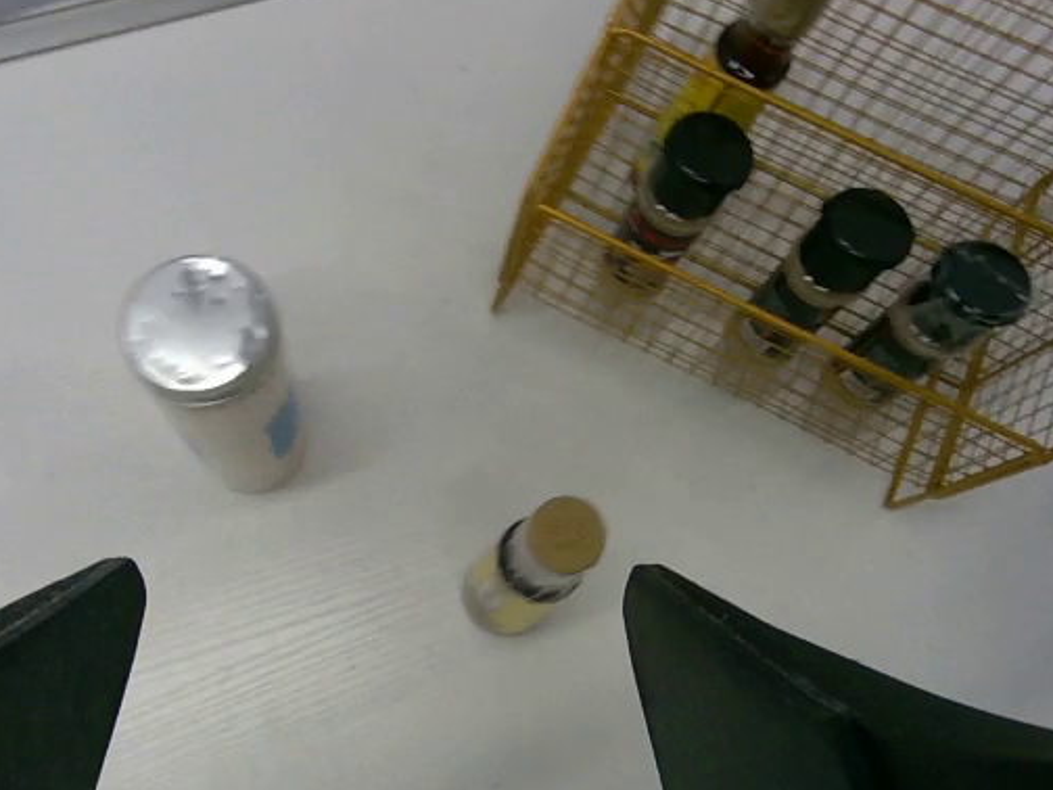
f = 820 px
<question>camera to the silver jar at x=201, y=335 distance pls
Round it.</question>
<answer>31 centimeters, roughly.</answer>
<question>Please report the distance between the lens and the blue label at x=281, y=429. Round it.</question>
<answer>Looks like 38 centimeters.</answer>
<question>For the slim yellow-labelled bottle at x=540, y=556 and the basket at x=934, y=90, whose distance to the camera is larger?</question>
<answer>The basket is more distant.</answer>
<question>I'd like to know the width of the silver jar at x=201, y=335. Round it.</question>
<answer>5 centimeters</answer>
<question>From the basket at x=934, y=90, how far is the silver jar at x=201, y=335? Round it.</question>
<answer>approx 53 centimeters</answer>
